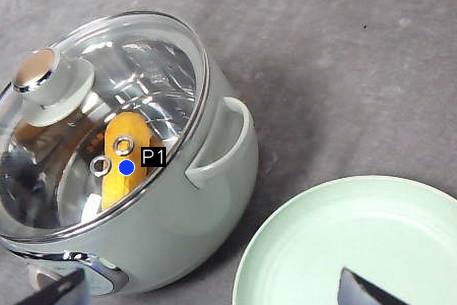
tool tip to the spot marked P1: 29.8 centimeters.
